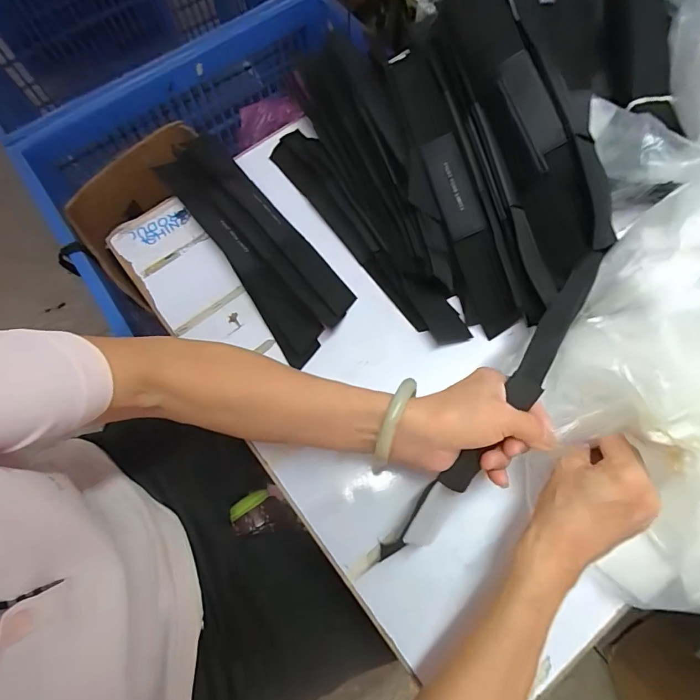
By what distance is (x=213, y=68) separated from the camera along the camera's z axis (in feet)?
3.347

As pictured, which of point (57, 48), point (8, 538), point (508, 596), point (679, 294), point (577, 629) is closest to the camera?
point (8, 538)

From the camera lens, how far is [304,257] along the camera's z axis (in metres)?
0.460

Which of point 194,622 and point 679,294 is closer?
point 679,294

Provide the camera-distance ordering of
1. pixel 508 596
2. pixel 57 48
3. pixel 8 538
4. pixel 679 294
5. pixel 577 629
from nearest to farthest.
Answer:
pixel 8 538 → pixel 508 596 → pixel 679 294 → pixel 577 629 → pixel 57 48

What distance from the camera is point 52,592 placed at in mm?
233

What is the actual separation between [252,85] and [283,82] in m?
0.082

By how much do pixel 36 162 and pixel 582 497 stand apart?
128.2 cm

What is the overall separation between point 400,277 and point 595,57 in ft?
1.138

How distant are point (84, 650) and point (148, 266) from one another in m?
0.363

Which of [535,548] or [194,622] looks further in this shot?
[194,622]

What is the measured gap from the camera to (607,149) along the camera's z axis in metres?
0.428

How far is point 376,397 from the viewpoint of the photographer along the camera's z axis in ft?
1.013

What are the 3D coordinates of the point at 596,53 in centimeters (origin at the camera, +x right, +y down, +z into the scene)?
(28.4, -34.1, 48.4)

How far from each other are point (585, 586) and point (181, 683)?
35.4 centimetres

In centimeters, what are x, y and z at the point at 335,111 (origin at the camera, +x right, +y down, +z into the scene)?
(-1.7, -27.6, 48.7)

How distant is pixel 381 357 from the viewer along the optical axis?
0.435m

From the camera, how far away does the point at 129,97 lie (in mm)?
927

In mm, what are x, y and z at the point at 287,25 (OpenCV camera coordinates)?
(-151, -783, 1013)

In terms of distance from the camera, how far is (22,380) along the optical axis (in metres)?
0.230

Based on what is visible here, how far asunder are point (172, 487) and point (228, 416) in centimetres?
19.8

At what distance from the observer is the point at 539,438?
31.2 cm

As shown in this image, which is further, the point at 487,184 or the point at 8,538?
the point at 487,184
